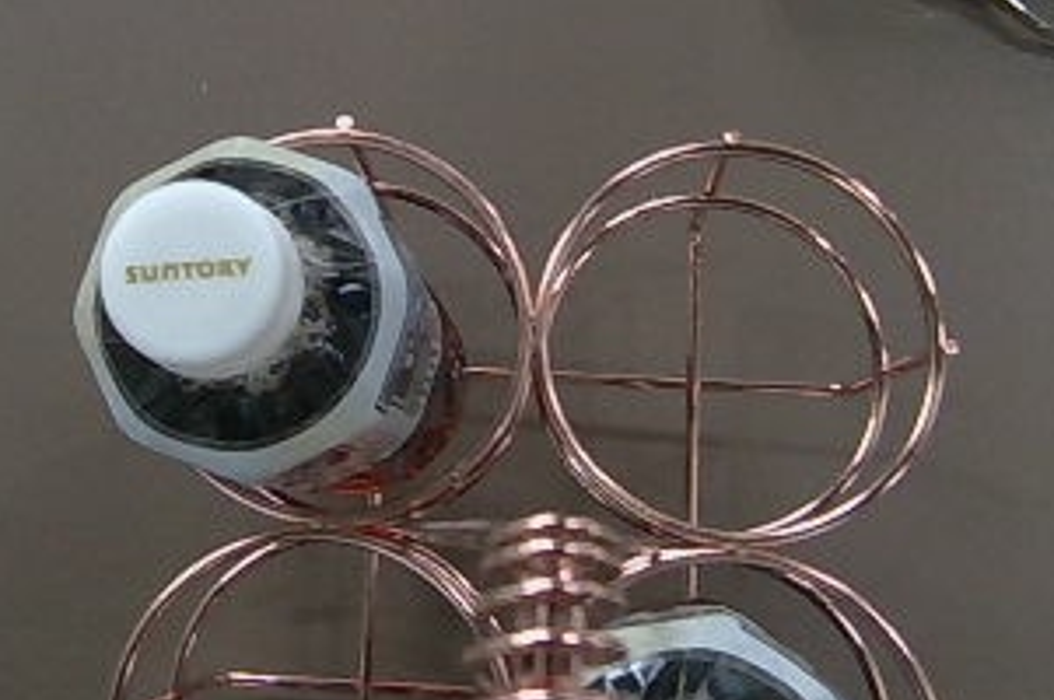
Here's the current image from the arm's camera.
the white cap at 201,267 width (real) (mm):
38
